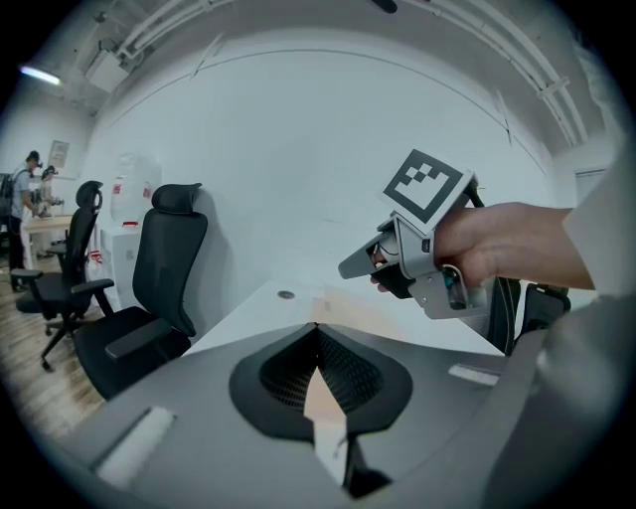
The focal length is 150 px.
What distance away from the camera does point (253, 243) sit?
661 millimetres

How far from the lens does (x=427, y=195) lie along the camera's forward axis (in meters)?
0.10

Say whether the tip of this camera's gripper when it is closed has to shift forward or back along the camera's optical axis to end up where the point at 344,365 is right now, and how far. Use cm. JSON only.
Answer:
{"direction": "back", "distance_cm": 3.8}

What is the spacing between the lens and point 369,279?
0.65 metres

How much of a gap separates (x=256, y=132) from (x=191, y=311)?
1.08 meters

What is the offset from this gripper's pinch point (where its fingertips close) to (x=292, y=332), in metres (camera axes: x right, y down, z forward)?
(-0.024, 0.002, -0.017)

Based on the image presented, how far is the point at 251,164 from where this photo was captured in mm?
616

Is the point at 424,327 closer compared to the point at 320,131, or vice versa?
the point at 424,327

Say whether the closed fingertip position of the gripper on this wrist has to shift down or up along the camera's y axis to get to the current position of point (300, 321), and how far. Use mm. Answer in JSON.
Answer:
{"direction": "down", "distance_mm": 154}

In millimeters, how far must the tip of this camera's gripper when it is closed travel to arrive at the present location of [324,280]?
559

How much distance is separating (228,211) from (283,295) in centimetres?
48.4

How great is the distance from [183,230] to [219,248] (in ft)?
0.63

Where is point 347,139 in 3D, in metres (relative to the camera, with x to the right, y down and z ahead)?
(0.136, -0.504, 0.581)

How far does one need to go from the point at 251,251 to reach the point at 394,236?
65.2cm

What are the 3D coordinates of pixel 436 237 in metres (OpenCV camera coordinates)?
(0.105, -0.012, 0.111)

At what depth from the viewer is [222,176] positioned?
0.63 m

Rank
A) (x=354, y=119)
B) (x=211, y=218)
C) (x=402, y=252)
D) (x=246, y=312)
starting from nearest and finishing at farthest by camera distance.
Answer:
(x=402, y=252)
(x=246, y=312)
(x=354, y=119)
(x=211, y=218)

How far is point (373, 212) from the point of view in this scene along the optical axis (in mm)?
615

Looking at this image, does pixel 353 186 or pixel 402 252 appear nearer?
pixel 402 252

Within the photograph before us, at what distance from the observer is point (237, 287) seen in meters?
0.69

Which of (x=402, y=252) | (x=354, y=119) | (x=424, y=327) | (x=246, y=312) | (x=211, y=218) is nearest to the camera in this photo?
(x=402, y=252)

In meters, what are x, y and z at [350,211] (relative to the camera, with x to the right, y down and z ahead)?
(0.142, -0.169, 0.621)

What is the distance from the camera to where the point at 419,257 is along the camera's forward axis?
11.4 centimetres

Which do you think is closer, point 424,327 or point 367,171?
point 424,327

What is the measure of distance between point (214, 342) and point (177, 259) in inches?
19.82

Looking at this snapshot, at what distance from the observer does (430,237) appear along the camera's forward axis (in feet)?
0.35

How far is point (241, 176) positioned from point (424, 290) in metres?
0.79
